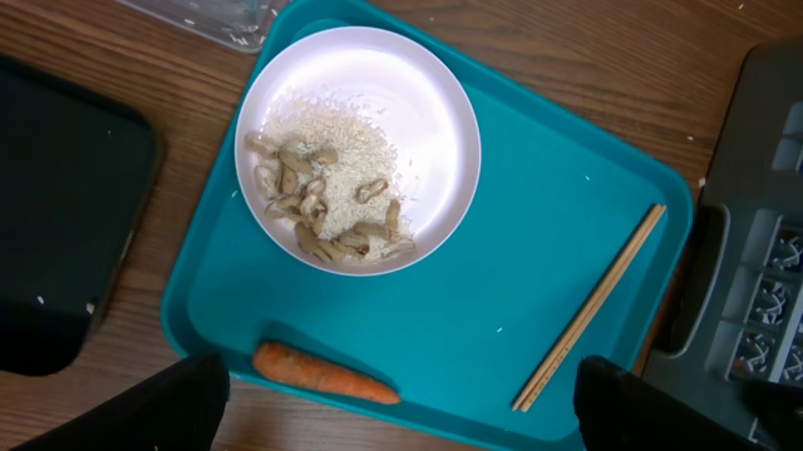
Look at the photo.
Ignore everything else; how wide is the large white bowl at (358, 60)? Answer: 18.6 centimetres
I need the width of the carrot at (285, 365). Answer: 2.2 centimetres
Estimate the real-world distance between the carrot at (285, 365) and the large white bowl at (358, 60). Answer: 23.7 centimetres
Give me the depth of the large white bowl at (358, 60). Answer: 31.0 centimetres
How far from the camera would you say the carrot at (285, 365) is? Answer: 30.5 centimetres
